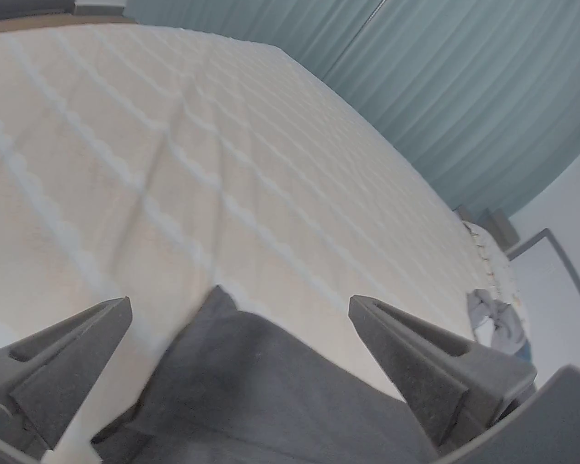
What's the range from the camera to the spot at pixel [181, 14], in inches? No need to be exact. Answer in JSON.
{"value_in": 46}
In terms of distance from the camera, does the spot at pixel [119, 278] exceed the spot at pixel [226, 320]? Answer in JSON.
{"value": false}
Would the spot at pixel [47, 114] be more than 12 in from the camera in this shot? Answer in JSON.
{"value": false}
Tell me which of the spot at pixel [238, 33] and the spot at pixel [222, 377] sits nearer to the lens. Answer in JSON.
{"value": "spot at pixel [222, 377]"}
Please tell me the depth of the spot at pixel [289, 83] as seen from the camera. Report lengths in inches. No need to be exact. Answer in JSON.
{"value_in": 26}
